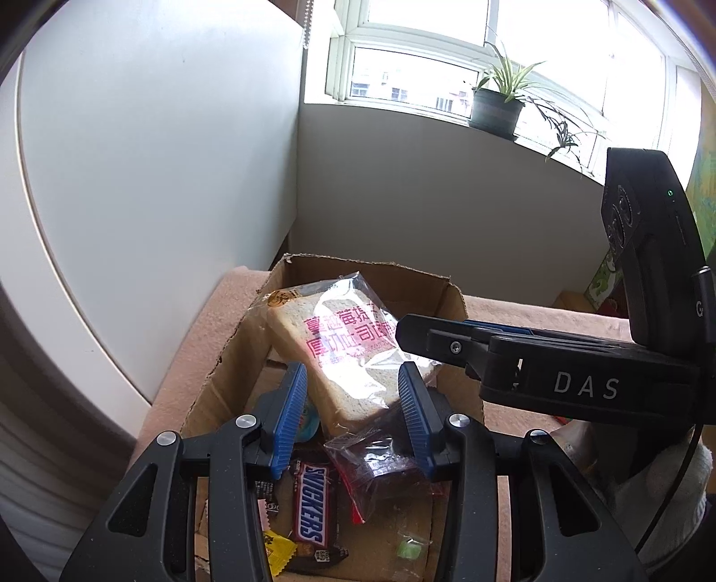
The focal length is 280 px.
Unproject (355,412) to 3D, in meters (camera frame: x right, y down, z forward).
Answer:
(0.001, 0.062, 0.139)

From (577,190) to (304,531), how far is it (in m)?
0.95

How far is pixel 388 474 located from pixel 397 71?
148.7 centimetres

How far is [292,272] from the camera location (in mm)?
258

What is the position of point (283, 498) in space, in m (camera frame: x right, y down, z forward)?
(-0.045, 0.130, 0.139)

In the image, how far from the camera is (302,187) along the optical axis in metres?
0.66

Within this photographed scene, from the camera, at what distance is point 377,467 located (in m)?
0.13

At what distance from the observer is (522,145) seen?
0.53 metres

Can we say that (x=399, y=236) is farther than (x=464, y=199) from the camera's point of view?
Yes

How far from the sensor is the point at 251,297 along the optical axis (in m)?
0.29

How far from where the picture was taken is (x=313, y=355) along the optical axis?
158mm

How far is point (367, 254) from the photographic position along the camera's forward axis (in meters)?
0.78

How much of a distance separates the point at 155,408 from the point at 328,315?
17.4cm

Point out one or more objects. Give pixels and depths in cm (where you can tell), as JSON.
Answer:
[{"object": "green candy", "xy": [409, 549]}, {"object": "dark red packet", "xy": [358, 514], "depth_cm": 10.9}, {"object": "open cardboard box", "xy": [410, 286], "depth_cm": 25.3}, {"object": "potted plant", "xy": [497, 107], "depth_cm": 48.7}, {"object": "yellow wrapper", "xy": [278, 549]}]

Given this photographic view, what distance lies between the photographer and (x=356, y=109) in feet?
1.74

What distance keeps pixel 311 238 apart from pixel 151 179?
1.964 ft

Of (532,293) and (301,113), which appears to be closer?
(301,113)

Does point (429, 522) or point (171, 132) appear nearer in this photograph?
point (429, 522)
